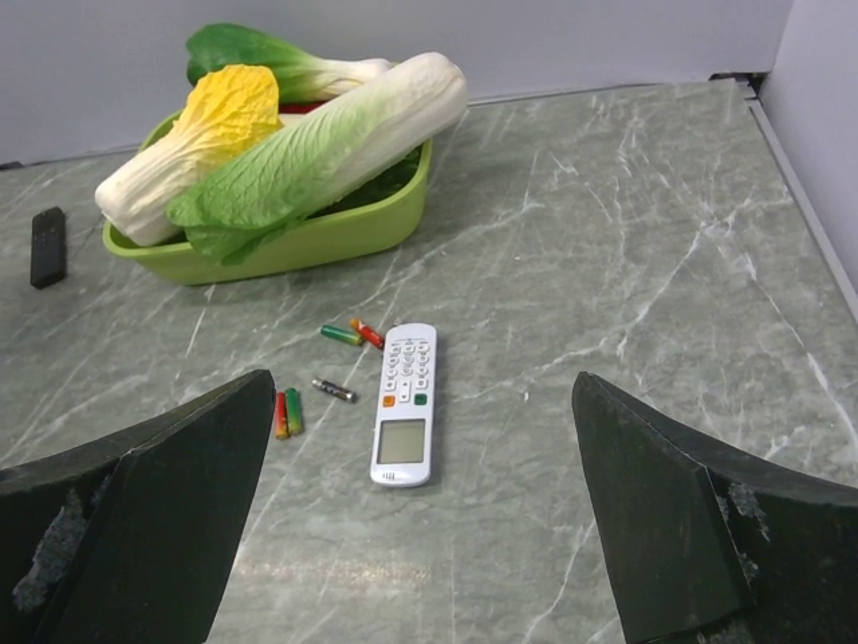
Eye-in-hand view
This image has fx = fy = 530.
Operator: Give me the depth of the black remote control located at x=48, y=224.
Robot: 70.4 cm.
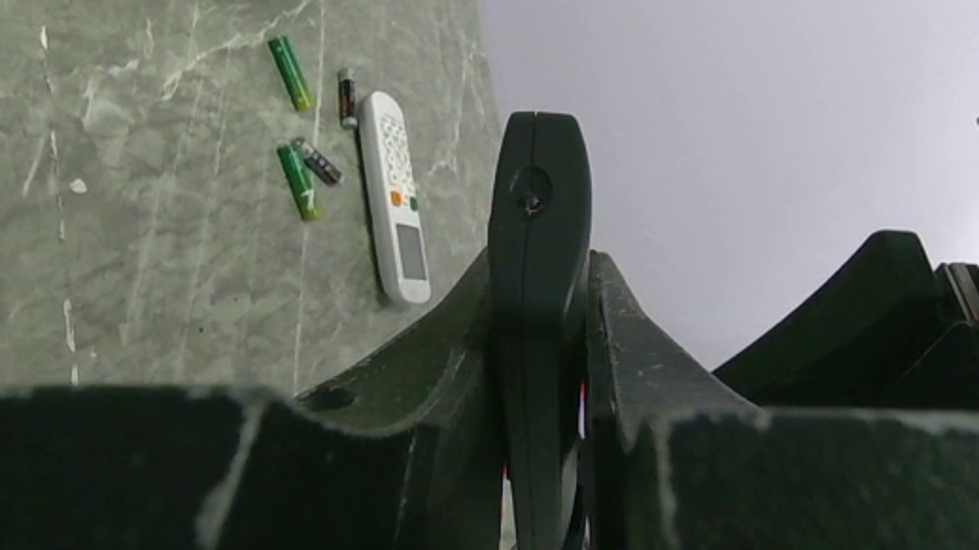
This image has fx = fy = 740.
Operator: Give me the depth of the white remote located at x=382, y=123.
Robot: 49.1 cm.
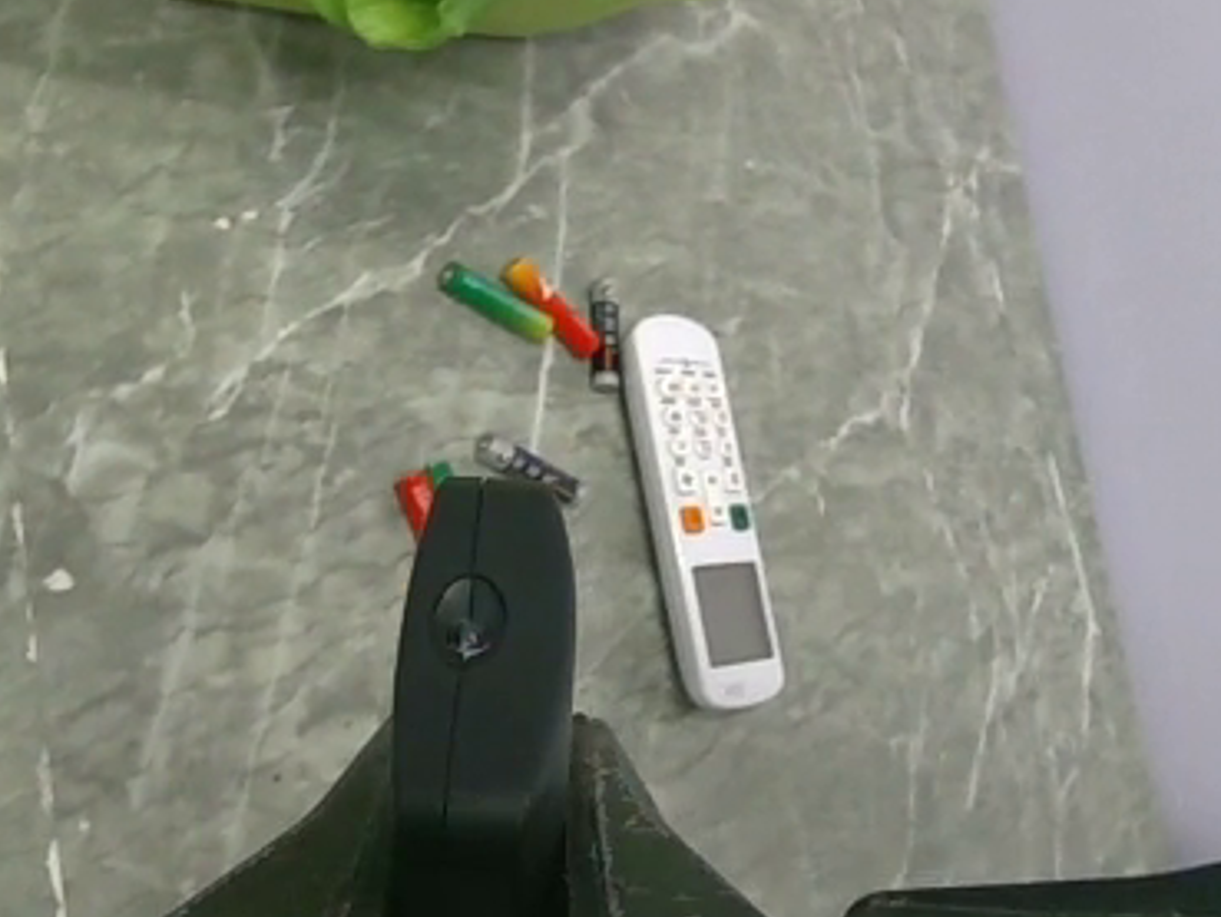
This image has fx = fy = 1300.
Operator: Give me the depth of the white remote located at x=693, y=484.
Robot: 46.3 cm.
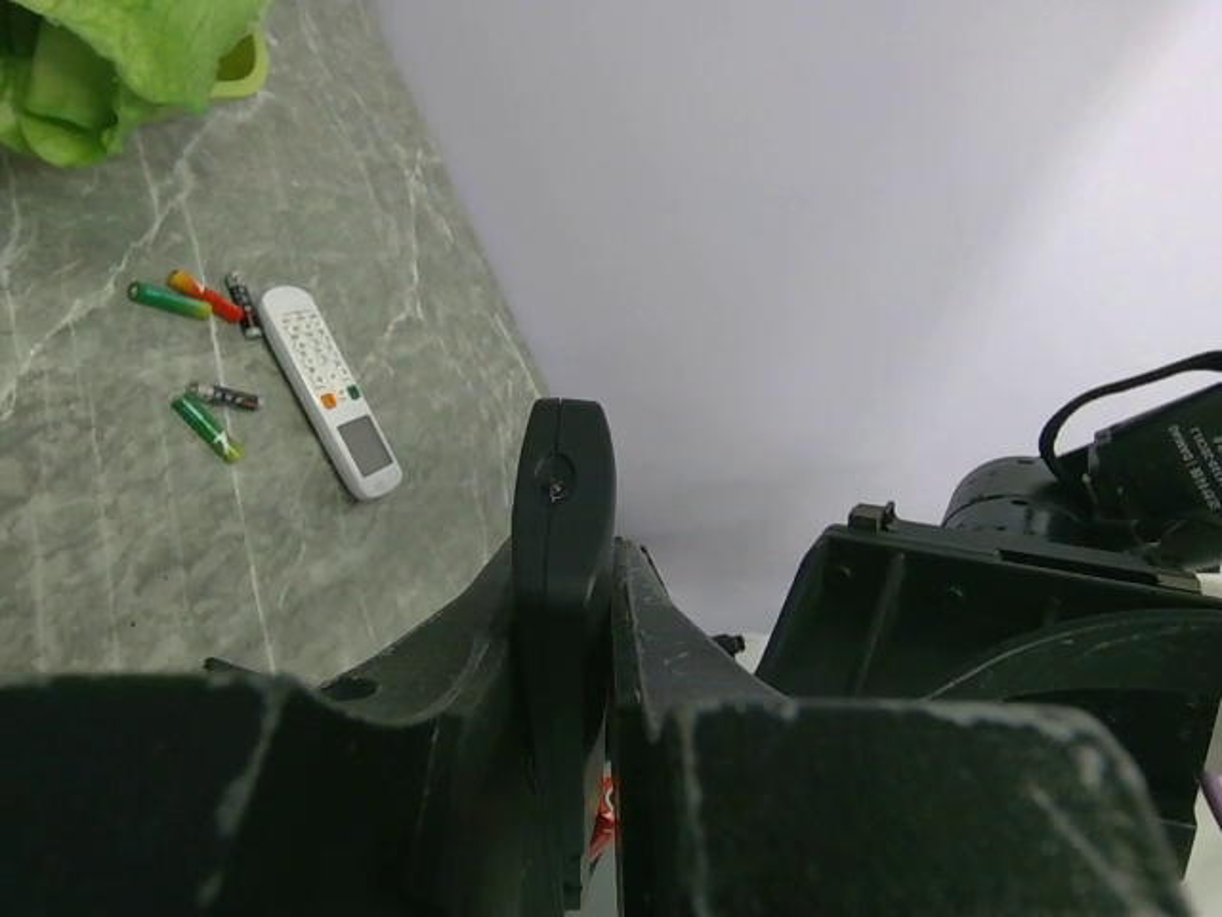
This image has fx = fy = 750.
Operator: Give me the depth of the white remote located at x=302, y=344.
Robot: 46.4 cm.
